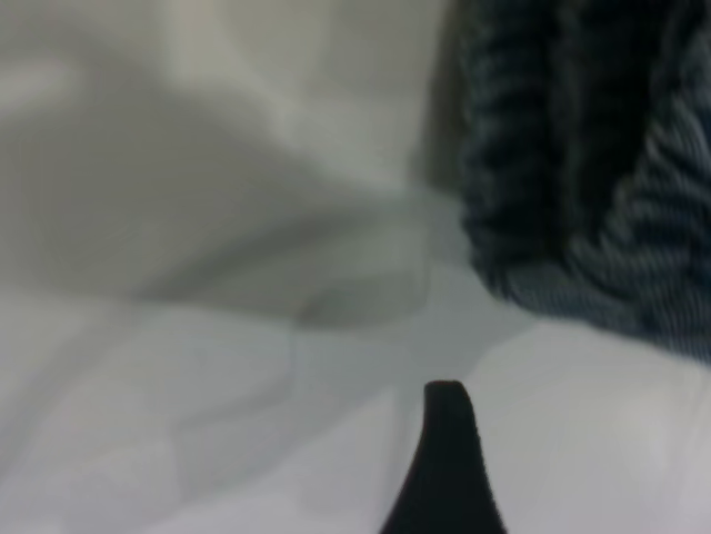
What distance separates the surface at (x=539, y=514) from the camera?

Approx. 17.7cm

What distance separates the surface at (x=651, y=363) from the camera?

Approx. 17.5cm

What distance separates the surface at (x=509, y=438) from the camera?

Approx. 16.4cm

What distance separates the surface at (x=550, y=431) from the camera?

Approx. 16.9cm

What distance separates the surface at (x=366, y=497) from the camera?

Approx. 15.6cm

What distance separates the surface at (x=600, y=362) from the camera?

Approx. 16.8cm

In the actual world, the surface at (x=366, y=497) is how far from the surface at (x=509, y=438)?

Approx. 3.7cm

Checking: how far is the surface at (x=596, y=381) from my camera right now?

Approx. 17.0cm

